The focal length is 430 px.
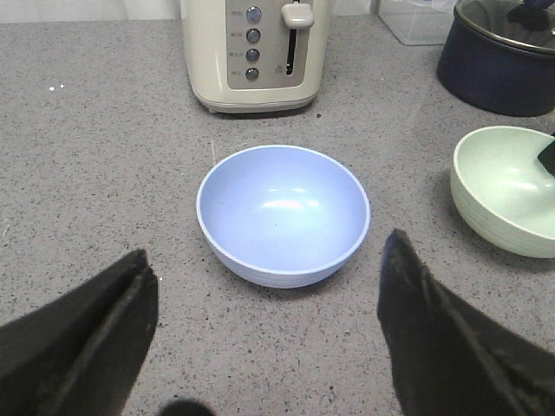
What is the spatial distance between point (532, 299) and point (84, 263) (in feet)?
1.179

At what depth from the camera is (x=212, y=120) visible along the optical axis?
0.486m

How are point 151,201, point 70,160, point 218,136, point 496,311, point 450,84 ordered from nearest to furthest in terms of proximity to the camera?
1. point 496,311
2. point 151,201
3. point 70,160
4. point 218,136
5. point 450,84

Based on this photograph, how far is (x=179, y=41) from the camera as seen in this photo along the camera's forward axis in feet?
1.997

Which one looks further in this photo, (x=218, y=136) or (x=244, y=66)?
(x=218, y=136)

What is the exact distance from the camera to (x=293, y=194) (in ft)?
1.271

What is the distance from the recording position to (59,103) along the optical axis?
0.489 meters

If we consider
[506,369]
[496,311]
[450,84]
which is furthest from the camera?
[450,84]

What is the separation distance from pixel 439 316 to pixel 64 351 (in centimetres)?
6.9

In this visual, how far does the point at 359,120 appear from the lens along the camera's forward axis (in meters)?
0.503

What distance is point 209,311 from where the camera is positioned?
0.323m

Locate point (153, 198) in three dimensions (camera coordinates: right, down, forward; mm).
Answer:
(-116, 8, 398)

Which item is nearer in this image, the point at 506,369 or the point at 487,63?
the point at 506,369

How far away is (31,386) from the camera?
0.212 feet

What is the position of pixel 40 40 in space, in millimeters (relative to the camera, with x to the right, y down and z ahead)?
(-322, -204, 584)

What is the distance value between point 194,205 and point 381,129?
0.236 meters

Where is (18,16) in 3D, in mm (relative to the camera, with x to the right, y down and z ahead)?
(-365, -246, 607)

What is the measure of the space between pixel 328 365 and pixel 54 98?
420mm

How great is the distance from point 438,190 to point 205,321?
0.852 ft

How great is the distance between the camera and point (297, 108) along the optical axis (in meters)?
0.512

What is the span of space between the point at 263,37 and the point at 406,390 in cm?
37.8

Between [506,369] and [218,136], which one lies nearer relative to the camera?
[506,369]

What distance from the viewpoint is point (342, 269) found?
35.8 centimetres
